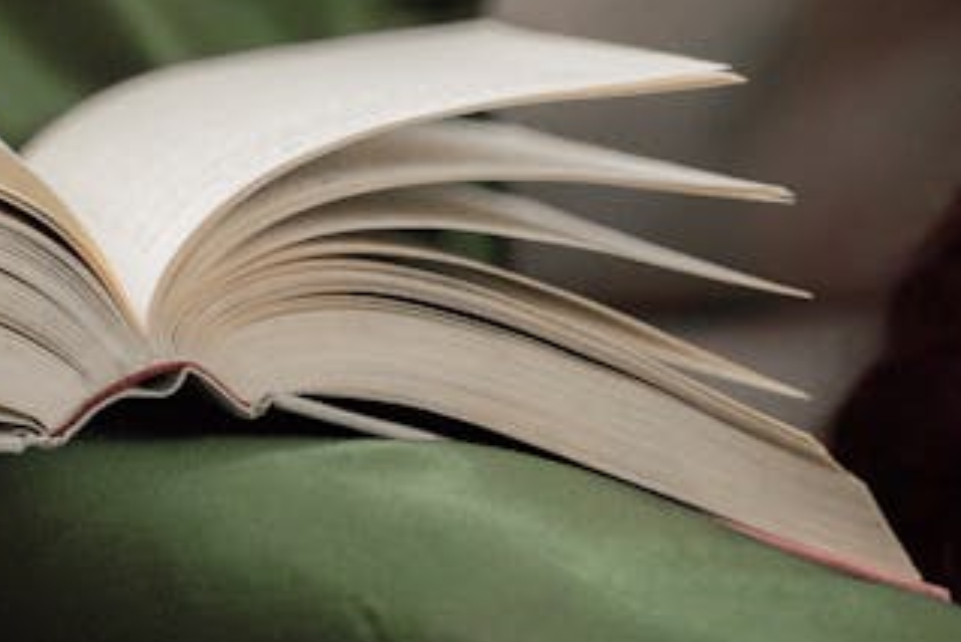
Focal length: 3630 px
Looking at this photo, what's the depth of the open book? 24.0 in
